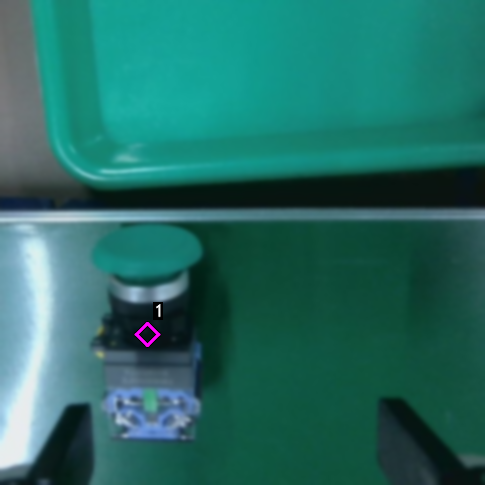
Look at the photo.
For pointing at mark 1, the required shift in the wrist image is up.
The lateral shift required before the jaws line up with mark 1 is 3.0 centimetres left.
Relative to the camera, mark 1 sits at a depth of 16.7 centimetres.
